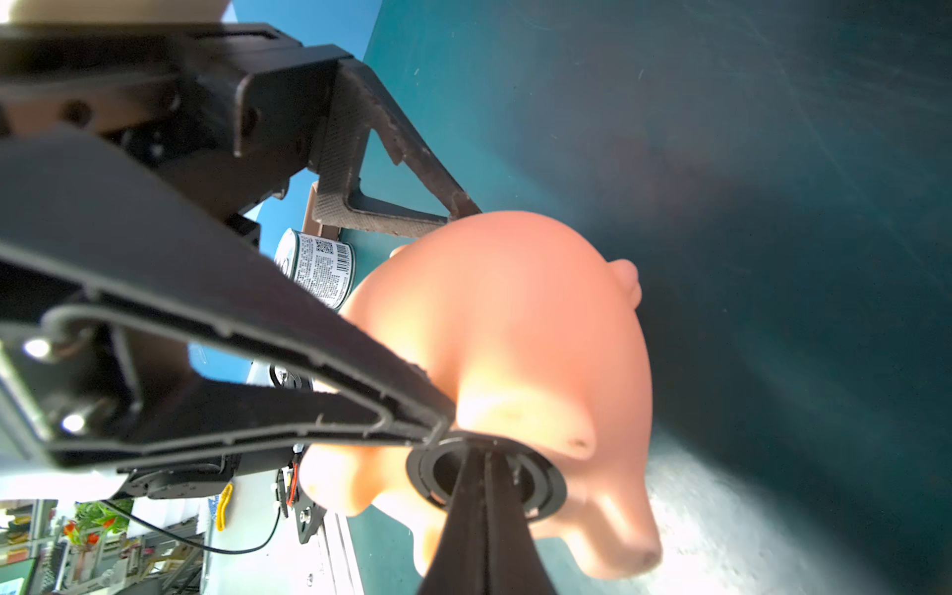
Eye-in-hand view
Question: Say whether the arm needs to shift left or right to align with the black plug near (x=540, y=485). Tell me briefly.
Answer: To bring the tool in line with the black plug near (x=540, y=485), nudge it right.

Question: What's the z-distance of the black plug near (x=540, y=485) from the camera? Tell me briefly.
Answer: Measured from the camera, the black plug near (x=540, y=485) is 0.089 meters away.

